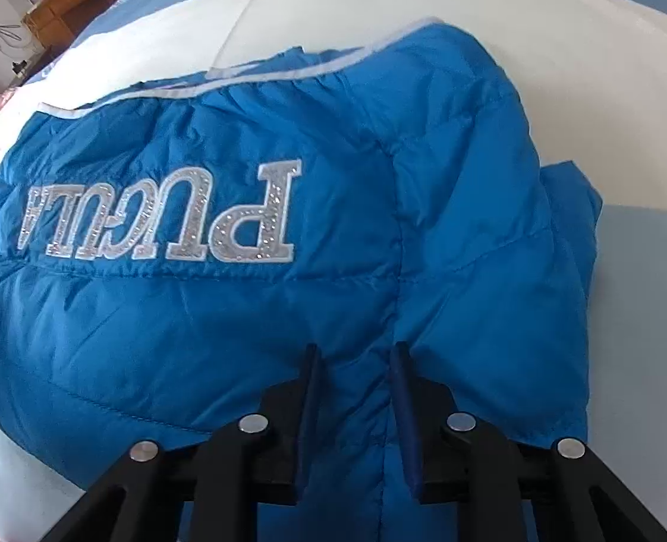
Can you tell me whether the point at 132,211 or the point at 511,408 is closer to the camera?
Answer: point at 511,408
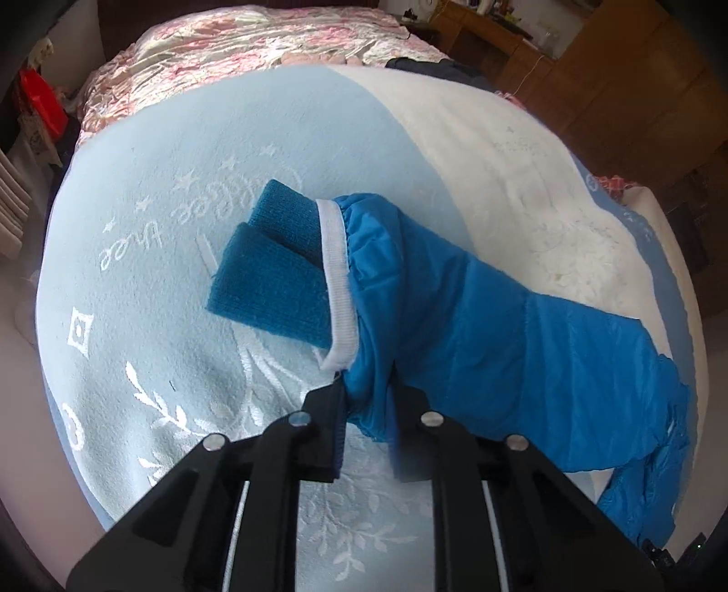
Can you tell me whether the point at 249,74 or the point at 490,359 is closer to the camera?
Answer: point at 490,359
